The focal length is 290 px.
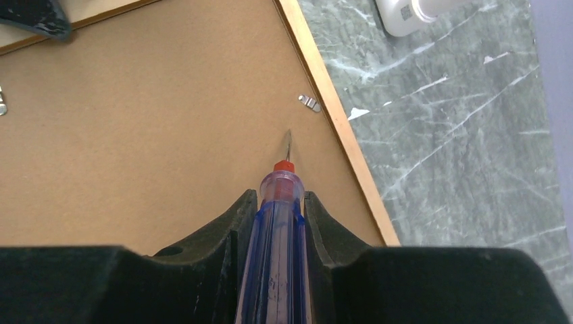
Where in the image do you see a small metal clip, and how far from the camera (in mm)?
(310,102), 257 mm

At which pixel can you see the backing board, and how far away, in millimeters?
(135, 135), 211 millimeters

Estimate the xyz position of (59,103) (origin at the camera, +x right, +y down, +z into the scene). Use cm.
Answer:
(-15.6, -3.8, 19.4)

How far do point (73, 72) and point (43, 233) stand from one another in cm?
11.3

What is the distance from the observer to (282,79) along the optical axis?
247mm

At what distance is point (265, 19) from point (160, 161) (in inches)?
5.50

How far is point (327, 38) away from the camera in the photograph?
0.27 m

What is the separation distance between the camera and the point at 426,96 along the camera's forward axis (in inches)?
12.52

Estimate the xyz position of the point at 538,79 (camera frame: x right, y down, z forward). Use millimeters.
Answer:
(327, -107, 383)

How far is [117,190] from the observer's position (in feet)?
0.69

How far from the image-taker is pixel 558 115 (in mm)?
393

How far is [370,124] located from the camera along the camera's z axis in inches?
11.62

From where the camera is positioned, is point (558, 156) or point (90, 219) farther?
point (558, 156)

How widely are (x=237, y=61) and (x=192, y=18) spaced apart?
44 mm

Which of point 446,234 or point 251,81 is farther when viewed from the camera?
point 446,234

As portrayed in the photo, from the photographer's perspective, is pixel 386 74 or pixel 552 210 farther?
pixel 552 210

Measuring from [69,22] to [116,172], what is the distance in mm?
100

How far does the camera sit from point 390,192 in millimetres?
311

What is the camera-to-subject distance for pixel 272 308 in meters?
0.09

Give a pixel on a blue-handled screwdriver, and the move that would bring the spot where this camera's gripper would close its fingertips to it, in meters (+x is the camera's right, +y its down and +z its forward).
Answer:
[280, 223], offset (0.001, 0.008, -0.025)
